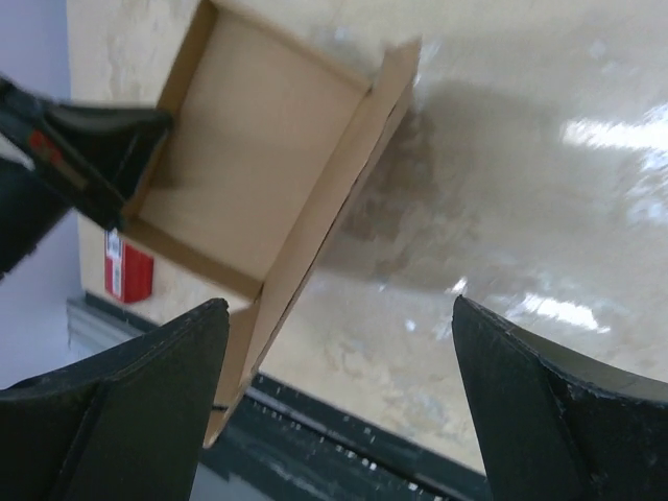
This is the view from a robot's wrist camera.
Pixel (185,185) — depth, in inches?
13.6
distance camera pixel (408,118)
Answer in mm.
328
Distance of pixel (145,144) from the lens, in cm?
30.2
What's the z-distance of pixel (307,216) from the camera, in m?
0.306
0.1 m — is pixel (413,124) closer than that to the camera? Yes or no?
No
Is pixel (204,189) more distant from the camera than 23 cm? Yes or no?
Yes
